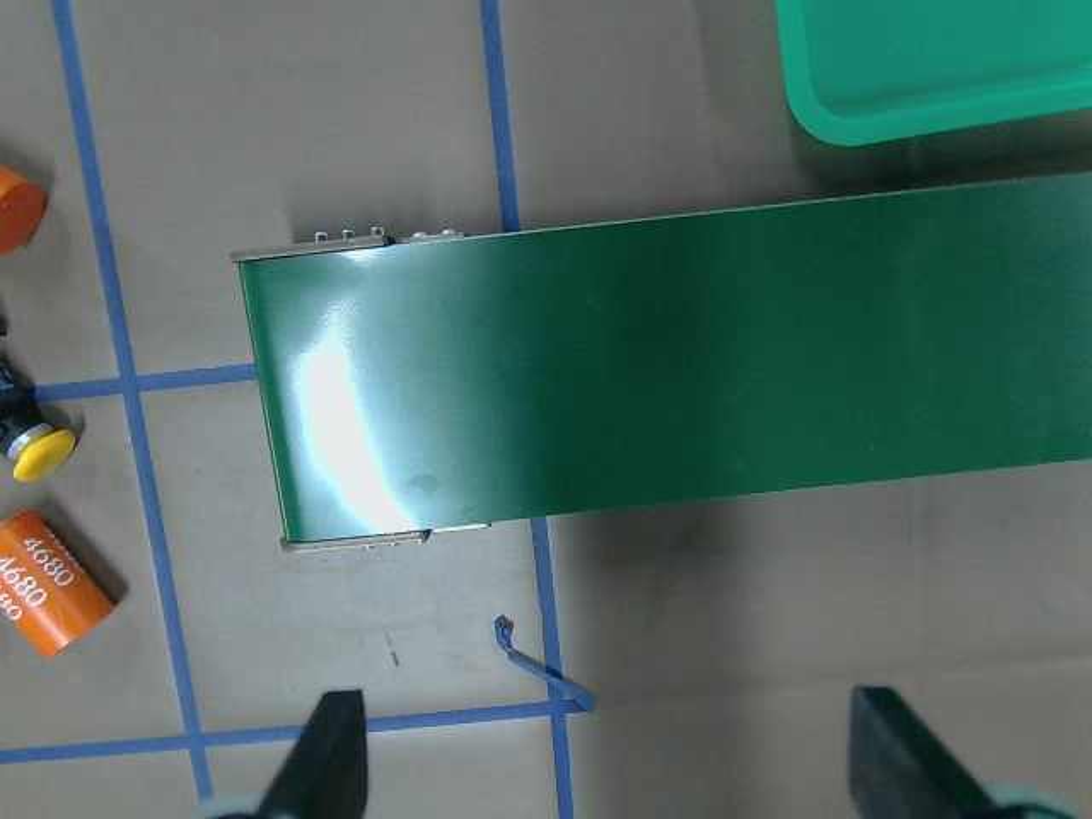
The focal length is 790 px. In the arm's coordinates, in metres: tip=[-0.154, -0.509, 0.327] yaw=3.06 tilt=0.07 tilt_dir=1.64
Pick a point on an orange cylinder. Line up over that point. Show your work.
Orange cylinder: at (52, 598)
Going straight down, the gripper lands at: (569, 438)
Offset right in the image ≈ -0.302 m
Offset up in the image ≈ -0.098 m
Image right, in the arm's axes = (cos(yaw), sin(yaw)) = (cos(3.06), sin(3.06)) = (-0.997, 0.082)
Image up, in the arm's axes = (-sin(yaw), cos(yaw)) = (-0.082, -0.997)
Move = offset right × image right + offset up × image up = -0.302 × (-0.997, 0.082) + (-0.098) × (-0.082, -0.997) = (0.309, 0.073) m
Goal = tip + move = (-0.154, -0.509) + (0.309, 0.073) = (0.155, -0.436) m
Length of the move = √(0.309² + 0.073²) = 0.318 m
Lined up to begin with (within 0.02 m)? 0.318 ≥ 0.02, so no
